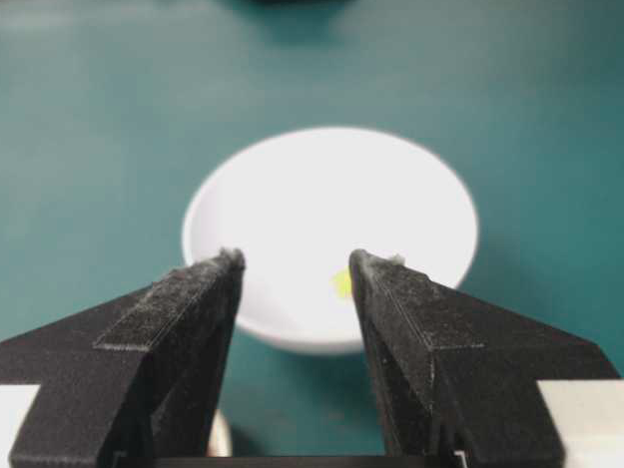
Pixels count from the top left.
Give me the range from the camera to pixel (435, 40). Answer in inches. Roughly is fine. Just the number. 24
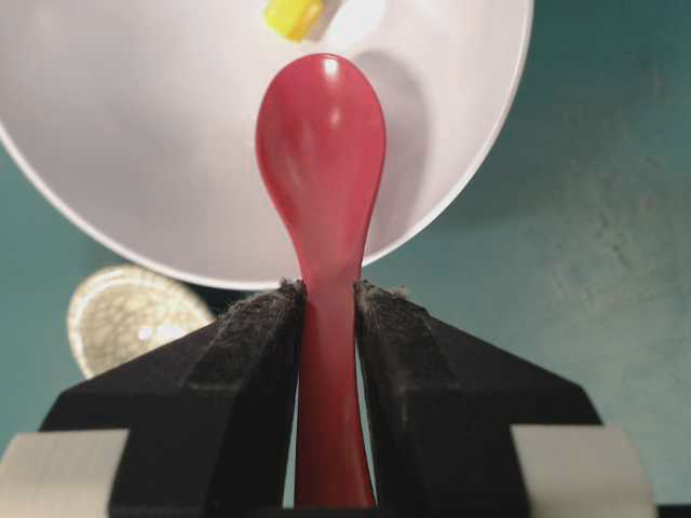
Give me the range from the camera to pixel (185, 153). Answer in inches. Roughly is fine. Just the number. 9
